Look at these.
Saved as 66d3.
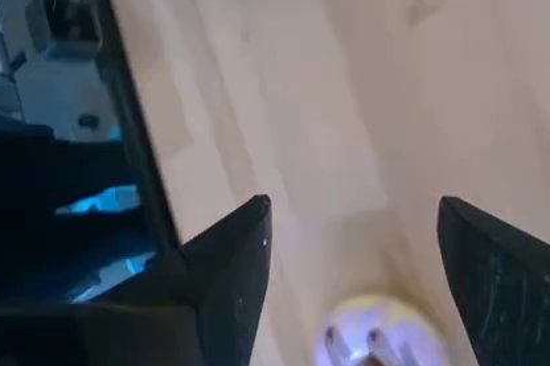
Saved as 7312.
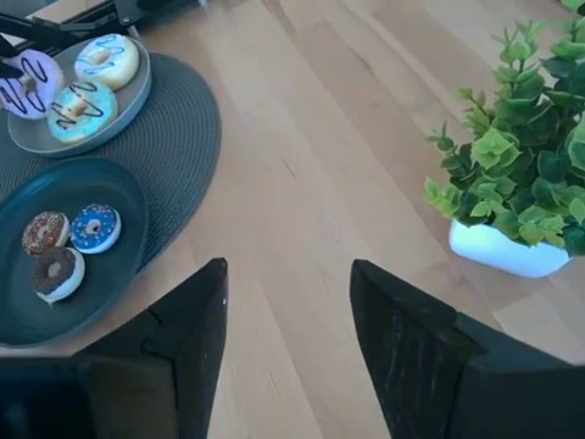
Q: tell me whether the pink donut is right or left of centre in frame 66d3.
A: right
